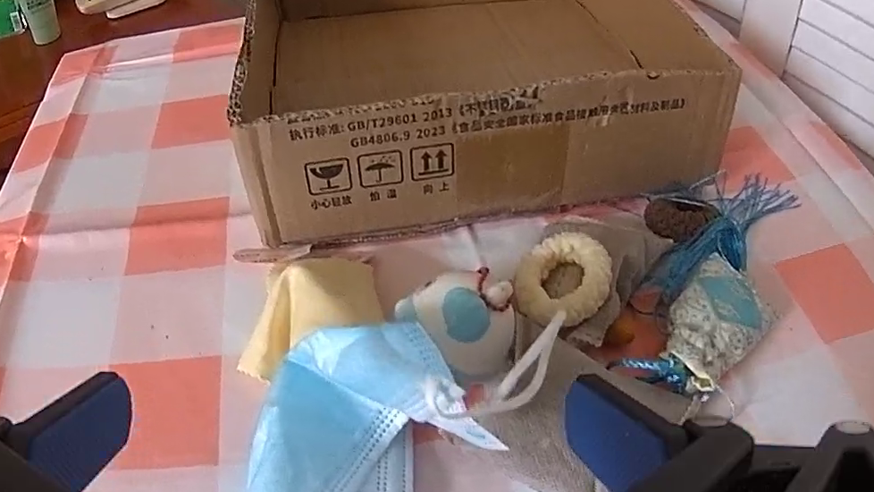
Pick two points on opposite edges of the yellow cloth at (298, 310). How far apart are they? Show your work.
Actual size ≈ 6.1 cm
Opposite edges: (252, 334), (372, 274)
Size in the image = sqrt((372 - 252)^2 + (334 - 274)^2) = 134 px
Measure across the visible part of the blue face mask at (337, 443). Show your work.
Actual size ≈ 6.0 cm
Opposite edges: (257, 424), (411, 462)
Size in the image = sqrt((411 - 257)^2 + (462 - 424)^2) = 159 px
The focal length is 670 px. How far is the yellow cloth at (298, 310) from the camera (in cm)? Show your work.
Distance from the camera = focal length * actual size / size in the image = 670 * 6.1 / 134 = 30.5 cm
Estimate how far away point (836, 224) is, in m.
0.309
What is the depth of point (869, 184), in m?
0.327
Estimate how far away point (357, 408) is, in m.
0.241
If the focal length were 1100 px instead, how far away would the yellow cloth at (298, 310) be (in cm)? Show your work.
Distance from the camera = focal length * actual size / size in the image = 1100 * 6.1 / 134 = 50.1 cm
